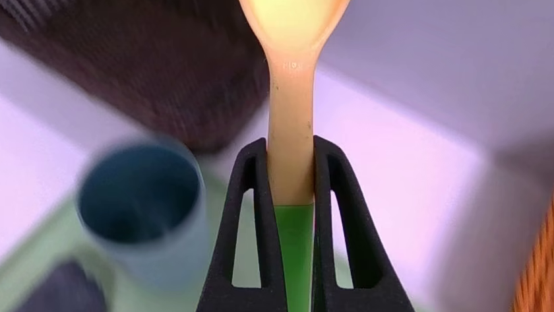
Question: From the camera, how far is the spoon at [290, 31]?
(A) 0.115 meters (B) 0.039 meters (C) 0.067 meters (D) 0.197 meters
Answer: A

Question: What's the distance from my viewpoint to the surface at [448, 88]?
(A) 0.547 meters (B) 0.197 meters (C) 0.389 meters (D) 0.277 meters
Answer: C

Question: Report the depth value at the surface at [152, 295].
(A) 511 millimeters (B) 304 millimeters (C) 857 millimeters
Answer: B

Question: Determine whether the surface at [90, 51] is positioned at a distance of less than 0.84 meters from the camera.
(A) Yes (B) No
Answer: A

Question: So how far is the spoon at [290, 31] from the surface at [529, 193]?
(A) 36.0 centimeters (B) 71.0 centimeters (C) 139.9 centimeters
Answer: A

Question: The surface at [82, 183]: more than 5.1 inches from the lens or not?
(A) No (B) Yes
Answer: B

